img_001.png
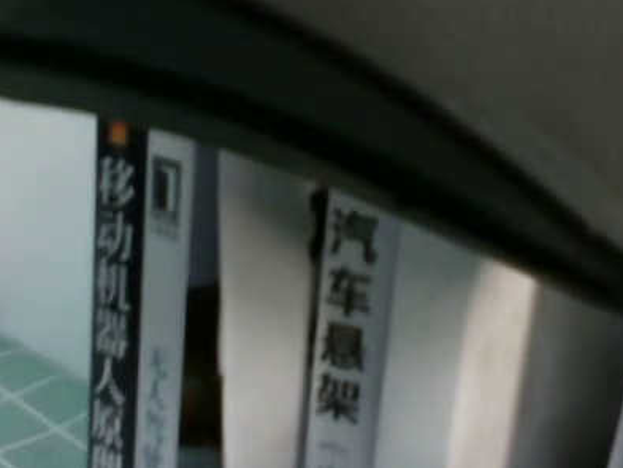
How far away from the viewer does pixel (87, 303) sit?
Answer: The depth is 24.8 in.
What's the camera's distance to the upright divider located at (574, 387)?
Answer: Depth: 5.2 in.
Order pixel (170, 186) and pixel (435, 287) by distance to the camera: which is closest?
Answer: Pixel (435, 287) is nearer the lens.
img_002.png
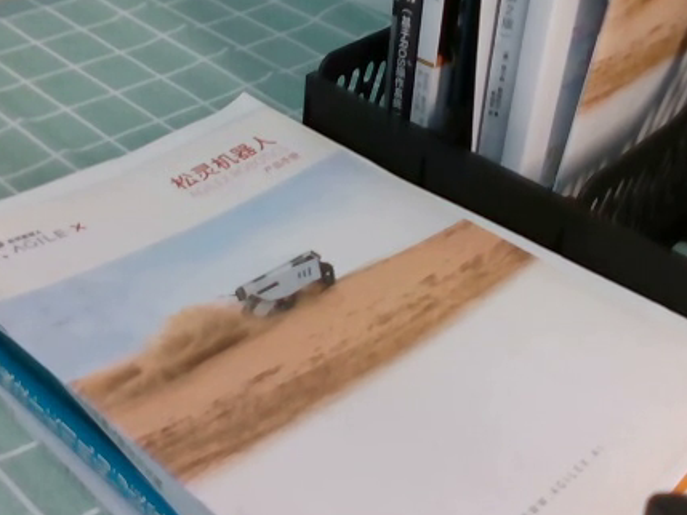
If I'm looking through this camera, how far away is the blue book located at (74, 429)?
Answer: 14.6 in, roughly.
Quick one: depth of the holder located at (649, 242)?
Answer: Looks like 16.6 in.
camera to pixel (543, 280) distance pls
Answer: Maybe 17.1 in.
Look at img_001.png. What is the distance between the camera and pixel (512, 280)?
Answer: Roughly 4.7 in from the viewpoint.
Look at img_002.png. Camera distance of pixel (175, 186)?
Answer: It's 19.2 in away.
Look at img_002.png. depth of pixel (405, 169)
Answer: Close to 19.7 in.
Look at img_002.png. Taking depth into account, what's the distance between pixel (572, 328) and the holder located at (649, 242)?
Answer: About 2.0 in.
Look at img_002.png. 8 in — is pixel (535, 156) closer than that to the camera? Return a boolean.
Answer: False
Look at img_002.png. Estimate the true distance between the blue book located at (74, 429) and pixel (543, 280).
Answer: Estimated: 8.3 in.
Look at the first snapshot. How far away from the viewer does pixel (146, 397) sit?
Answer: It's roughly 6.9 in from the lens.
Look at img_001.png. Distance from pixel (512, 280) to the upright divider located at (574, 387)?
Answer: Straight line: 0.9 in.
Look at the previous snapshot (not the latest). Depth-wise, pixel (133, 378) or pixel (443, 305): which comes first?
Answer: The closer one is pixel (443, 305).
